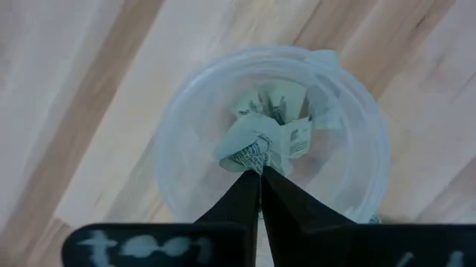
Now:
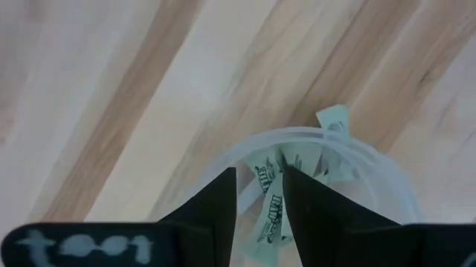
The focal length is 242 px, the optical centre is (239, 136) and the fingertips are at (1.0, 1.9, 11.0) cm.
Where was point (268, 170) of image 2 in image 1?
[251, 111]
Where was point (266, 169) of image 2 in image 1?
[250, 110]
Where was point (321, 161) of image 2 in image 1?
[307, 104]
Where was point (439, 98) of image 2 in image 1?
[435, 44]
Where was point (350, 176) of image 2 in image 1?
[336, 125]
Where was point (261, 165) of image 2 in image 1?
[245, 109]
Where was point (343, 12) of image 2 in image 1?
out of view
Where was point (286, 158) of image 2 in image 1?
[271, 99]
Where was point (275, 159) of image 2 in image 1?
[259, 99]
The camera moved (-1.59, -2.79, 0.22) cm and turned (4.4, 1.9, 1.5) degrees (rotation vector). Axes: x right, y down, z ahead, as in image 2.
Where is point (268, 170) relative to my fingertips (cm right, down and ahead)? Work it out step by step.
In image 1: (251, 111)
Lens distortion: small
Without the rotation = (251, 111) rotated by (-4.4, -1.9, -1.5) degrees = (243, 129)
Disparity in y = 129 - 170 = -41 px
Pixels from centre = 129 - 136 = -7 px
Depth = (focal length × move down - pixels from centre × move ahead) / disparity = (242 × (-2.79) - (-7) × 0.22) / (-41) = (-675.18 - (-1.54)) / (-41) = -673.64 / (-41) = 16.4 cm
Right of the camera = (x - centre x) × depth / focal length = (268 - 239) × 16.4 / 242 = 2.0 cm
Down from the camera = (y - centre y) × depth / focal length = (170 - 136) × 16.4 / 242 = 2.3 cm
Offset = (right, down, depth) - fingertips = (2.0, 2.3, 16.4) - (1.0, 1.9, 11.0) = (1.0, 0.4, 5.4) cm
Between the fingers? no
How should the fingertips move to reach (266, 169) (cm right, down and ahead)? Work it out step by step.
In image 1: (250, 110)
Lens distortion: small
Without the rotation = (250, 110) rotated by (-4.4, -1.9, -1.5) degrees = (241, 129)
Disparity in y = 129 - 169 = -40 px
Pixels from centre = 129 - 136 = -7 px
Depth = (focal length × move down - pixels from centre × move ahead) / disparity = (242 × (-2.79) - (-7) × 0.22) / (-40) = (-675.18 - (-1.54)) / (-40) = -673.64 / (-40) = 16.8 cm
Right of the camera = (x - centre x) × depth / focal length = (266 - 239) × 16.8 / 242 = 1.9 cm
Down from the camera = (y - centre y) × depth / focal length = (169 - 136) × 16.8 / 242 = 2.3 cm
Offset = (right, down, depth) - fingertips = (1.9, 2.3, 16.8) - (1.0, 1.9, 11.0) = (0.9, 0.4, 5.8) cm
Between the fingers? no
